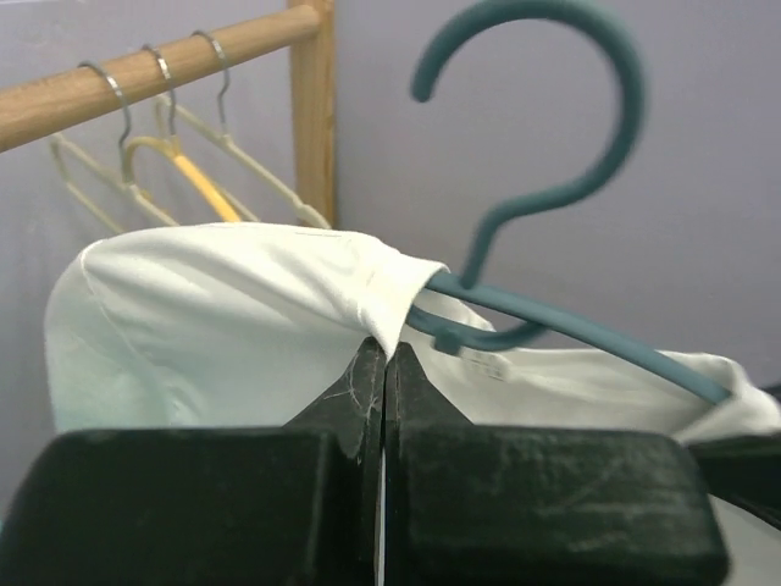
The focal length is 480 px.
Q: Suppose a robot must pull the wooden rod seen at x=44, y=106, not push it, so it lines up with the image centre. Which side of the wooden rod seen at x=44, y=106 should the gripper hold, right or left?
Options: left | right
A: right
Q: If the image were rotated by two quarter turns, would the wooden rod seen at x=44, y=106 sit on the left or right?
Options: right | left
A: right
